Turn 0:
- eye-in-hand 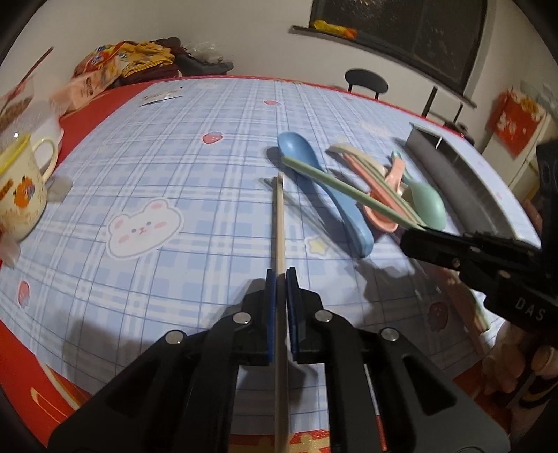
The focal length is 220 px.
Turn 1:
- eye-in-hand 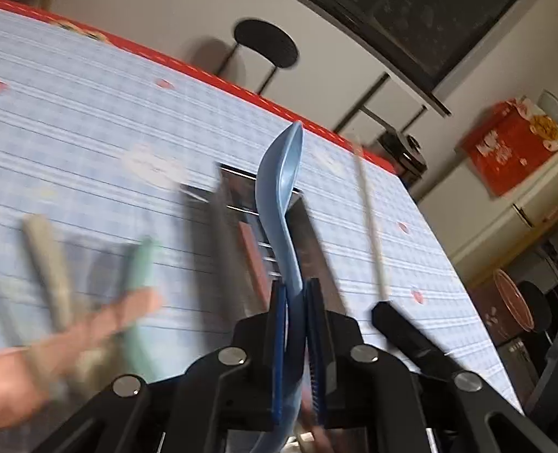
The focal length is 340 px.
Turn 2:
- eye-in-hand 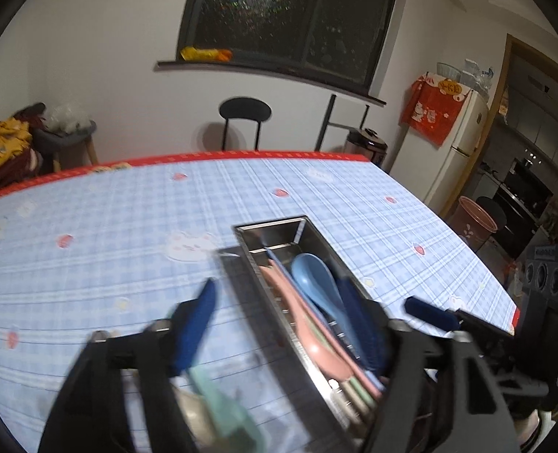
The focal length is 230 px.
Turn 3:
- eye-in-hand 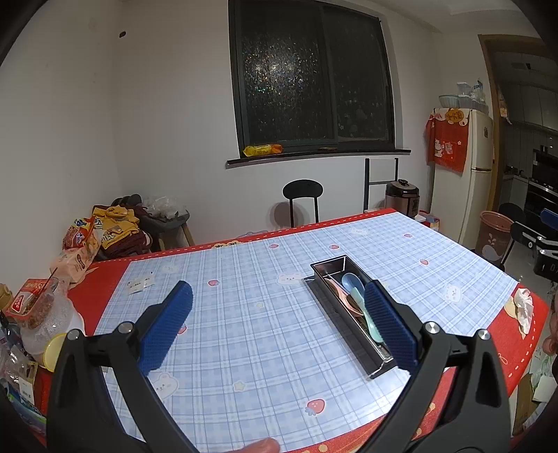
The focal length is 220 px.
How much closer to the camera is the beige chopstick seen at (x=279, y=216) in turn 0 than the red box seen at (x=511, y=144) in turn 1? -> 1345 mm
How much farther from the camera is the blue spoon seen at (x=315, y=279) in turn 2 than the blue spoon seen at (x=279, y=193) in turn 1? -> 108 mm
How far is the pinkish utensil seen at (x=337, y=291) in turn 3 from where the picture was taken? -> approx. 416 mm
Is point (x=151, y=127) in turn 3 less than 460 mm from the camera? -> no
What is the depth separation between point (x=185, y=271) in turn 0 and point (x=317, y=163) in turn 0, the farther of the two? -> approx. 76 mm
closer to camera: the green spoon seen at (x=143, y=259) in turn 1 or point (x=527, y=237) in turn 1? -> the green spoon seen at (x=143, y=259) in turn 1
